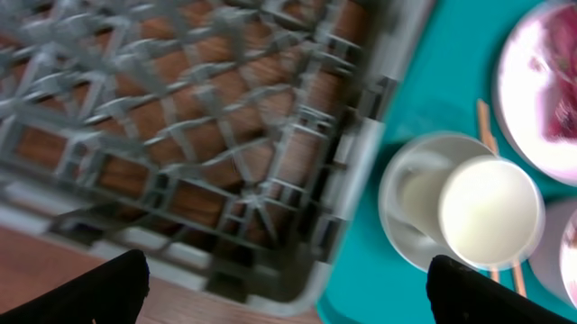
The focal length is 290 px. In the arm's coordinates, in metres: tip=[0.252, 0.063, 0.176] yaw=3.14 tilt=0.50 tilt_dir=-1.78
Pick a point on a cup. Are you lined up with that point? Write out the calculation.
Cup: at (492, 211)
Where the gripper would land: (267, 205)
Gap right in the picture: about 0.156 m
Gap up in the picture: about 0.003 m
Picture right, in the arm's axes = (cos(yaw), sin(yaw)) = (cos(3.14), sin(3.14)) = (-1.000, 0.002)
Picture up, in the arm's axes = (-sin(yaw), cos(yaw)) = (-0.002, -1.000)
Move = gap right * picture right + gap up * picture up = 0.156 * (-1.000, 0.002) + 0.003 * (-0.002, -1.000) = (-0.156, -0.003) m
Target = tip + move = (0.252, 0.063) + (-0.156, -0.003) = (0.096, 0.060) m
Distance to move = sqrt((-0.156)^2 + (-0.003)^2) = 0.156 m
Lined up (within 0.02 m)? 0.156 >= 0.02, so no
